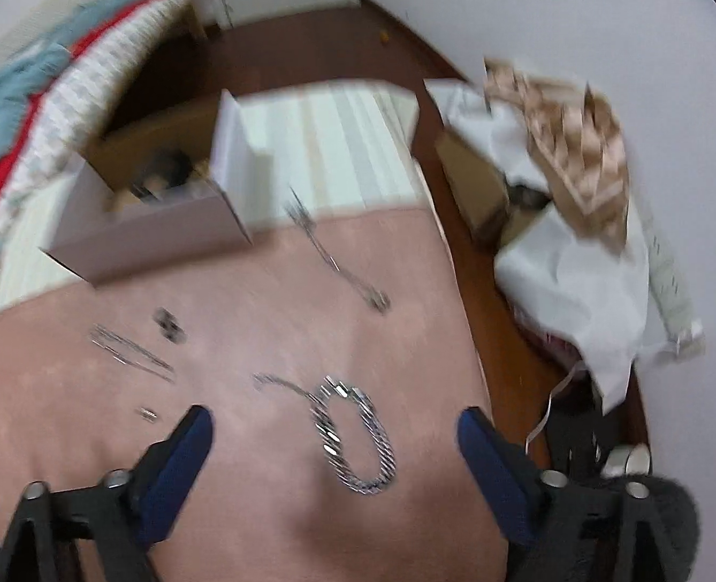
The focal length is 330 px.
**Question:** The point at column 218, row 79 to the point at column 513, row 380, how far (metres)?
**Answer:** 1.584 m

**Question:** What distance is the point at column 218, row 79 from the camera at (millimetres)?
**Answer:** 1168 mm

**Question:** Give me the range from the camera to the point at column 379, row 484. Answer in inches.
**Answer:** 7.2 in

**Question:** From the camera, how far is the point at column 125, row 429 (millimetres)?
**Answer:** 191 mm

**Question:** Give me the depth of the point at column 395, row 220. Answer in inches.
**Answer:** 10.3 in

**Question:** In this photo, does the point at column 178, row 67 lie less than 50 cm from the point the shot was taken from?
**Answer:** No

